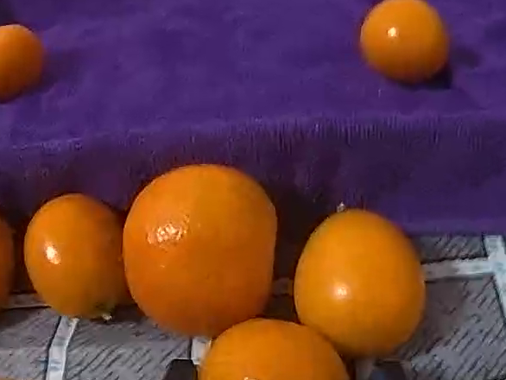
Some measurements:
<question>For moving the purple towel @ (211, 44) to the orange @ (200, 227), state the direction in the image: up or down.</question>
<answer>down</answer>
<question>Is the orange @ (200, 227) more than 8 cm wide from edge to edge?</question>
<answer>No</answer>
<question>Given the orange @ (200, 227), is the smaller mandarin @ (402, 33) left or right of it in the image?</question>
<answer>right</answer>
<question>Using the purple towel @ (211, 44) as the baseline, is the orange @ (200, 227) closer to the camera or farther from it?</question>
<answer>closer</answer>
